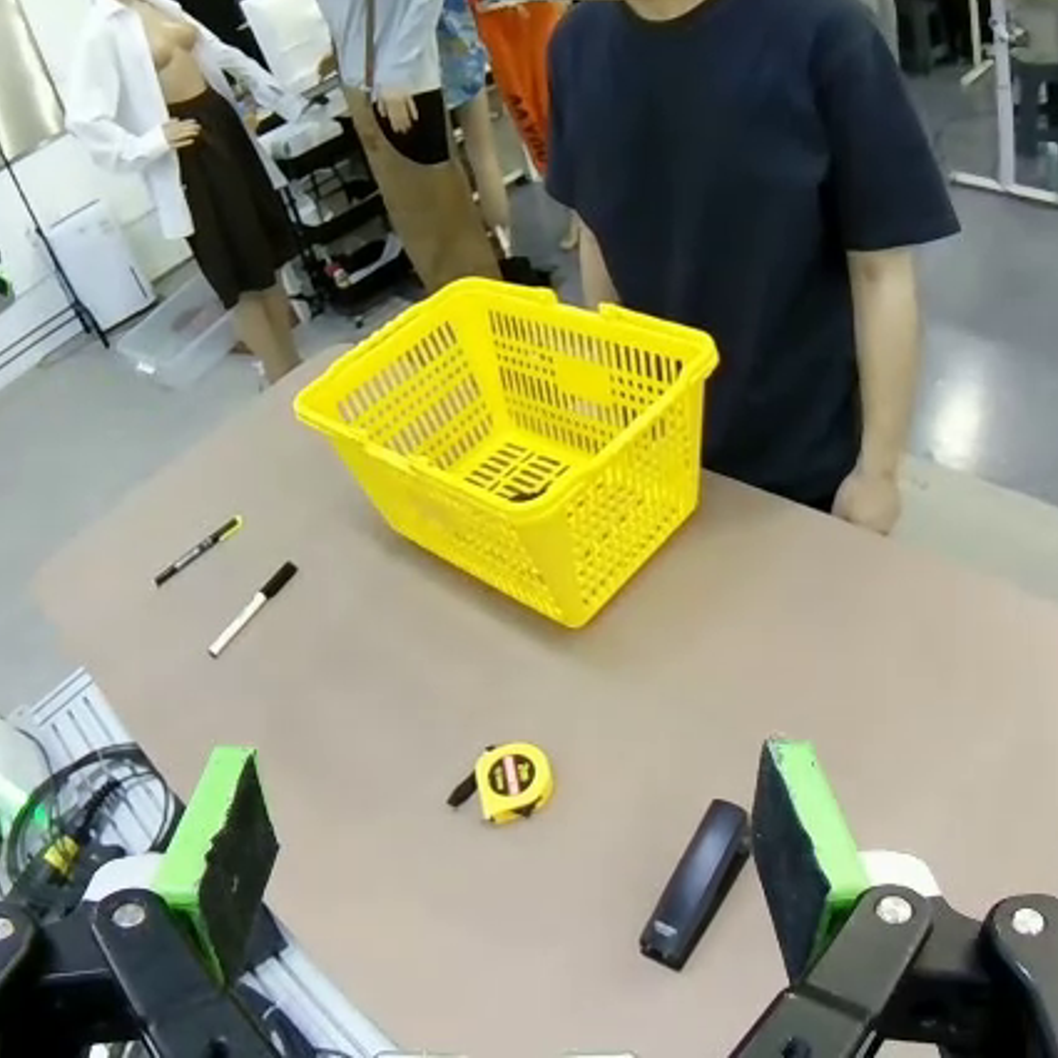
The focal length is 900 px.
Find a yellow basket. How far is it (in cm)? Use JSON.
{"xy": [516, 441], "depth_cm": 103.0}
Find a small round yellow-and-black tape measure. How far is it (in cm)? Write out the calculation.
Pixel: (506, 777)
Opposite edges: (484, 815), (540, 748)
Apparent size = √((540 - 484)² + (815 - 748)²) = 87 px
Real size ≈ 6.9 cm
Distance = focal length · real size / apparent size = 900 · 6.9 / 87 = 71.4 cm
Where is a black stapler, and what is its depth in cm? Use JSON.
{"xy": [698, 880], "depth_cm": 55.0}
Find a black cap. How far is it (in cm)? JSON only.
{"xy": [282, 578], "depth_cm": 97.4}
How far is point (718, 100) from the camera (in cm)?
77.2
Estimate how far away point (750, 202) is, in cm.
82.1
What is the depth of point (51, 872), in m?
0.87
